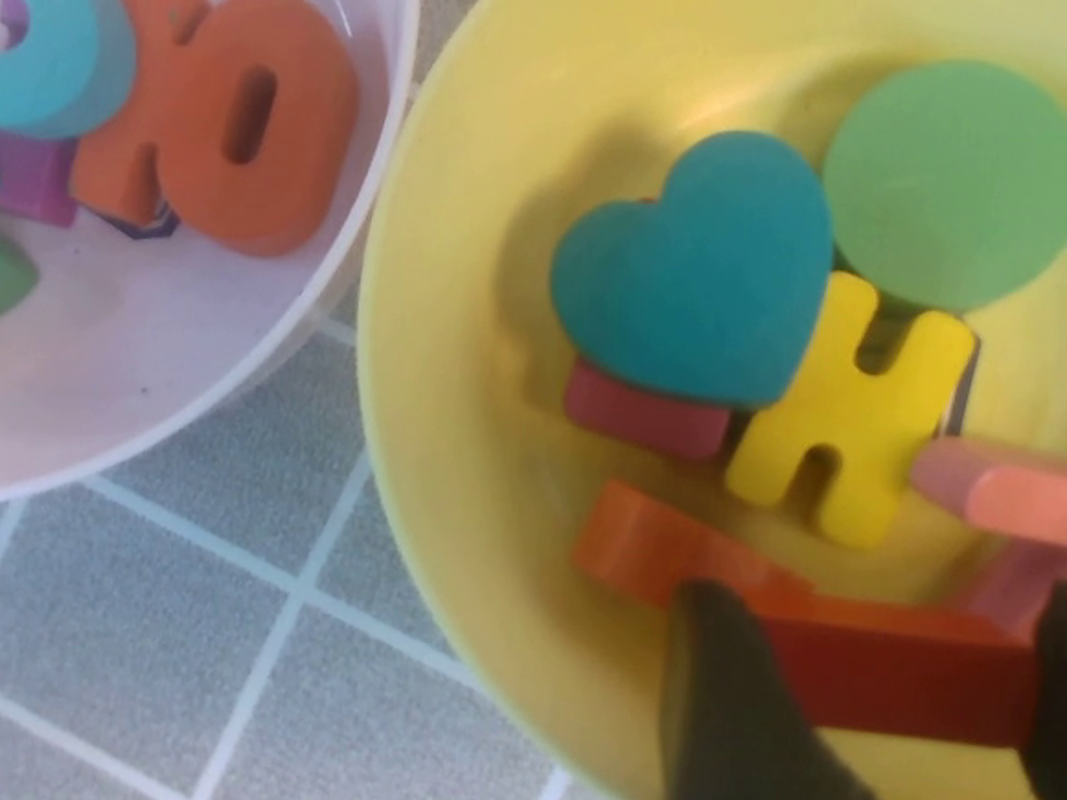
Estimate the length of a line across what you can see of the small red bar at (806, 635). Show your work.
Real size ≈ 5.4 cm
Edge pixels: (576, 551), (1030, 718)
Apparent size = √((1030 - 576)² + (718 - 551)²) = 484 px
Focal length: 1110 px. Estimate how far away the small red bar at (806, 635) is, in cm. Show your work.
Distance = focal length · real size / apparent size = 1110 · 5.4 / 484 = 12.4 cm
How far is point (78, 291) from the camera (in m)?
0.180
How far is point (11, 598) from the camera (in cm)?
18.2
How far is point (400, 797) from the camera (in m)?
0.172
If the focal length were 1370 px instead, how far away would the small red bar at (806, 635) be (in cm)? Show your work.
Distance = focal length · real size / apparent size = 1370 · 5.4 / 484 = 15.3 cm
